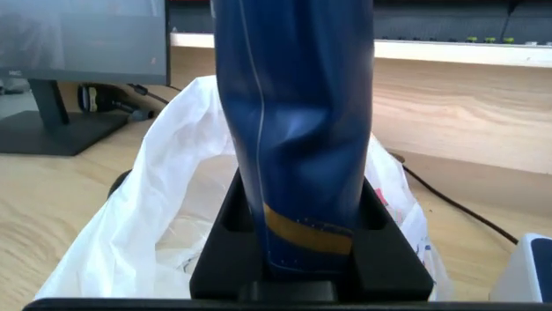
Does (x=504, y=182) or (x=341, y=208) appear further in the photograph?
(x=504, y=182)

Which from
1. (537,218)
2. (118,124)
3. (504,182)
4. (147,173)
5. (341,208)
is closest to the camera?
(341,208)

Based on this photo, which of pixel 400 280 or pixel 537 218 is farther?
pixel 537 218

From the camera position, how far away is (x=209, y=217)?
1.012 feet

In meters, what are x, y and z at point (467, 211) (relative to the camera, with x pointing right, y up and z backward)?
(0.220, -0.064, -0.332)

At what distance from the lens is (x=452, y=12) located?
1.477 metres

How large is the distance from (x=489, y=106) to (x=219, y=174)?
39.7cm

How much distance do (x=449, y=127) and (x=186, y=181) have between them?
401mm

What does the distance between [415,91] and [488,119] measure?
11.1 centimetres

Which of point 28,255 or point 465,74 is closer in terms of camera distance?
point 28,255

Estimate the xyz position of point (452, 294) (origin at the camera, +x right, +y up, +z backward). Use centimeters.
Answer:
(13.5, -10.7, -22.0)

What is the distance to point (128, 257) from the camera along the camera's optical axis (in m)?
0.191

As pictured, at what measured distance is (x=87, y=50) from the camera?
454mm

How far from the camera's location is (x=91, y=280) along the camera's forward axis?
17.3cm

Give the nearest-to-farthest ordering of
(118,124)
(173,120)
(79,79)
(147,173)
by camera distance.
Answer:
(147,173), (173,120), (79,79), (118,124)

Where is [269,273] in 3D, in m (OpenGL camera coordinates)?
(-0.002, -0.029, -0.070)

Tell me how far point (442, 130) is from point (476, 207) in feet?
0.493

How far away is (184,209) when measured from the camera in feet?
0.988

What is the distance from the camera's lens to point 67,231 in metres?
0.293

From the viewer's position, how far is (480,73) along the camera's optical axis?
0.406 m

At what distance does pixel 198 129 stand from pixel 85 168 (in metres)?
0.214

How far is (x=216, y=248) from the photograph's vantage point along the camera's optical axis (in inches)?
2.93
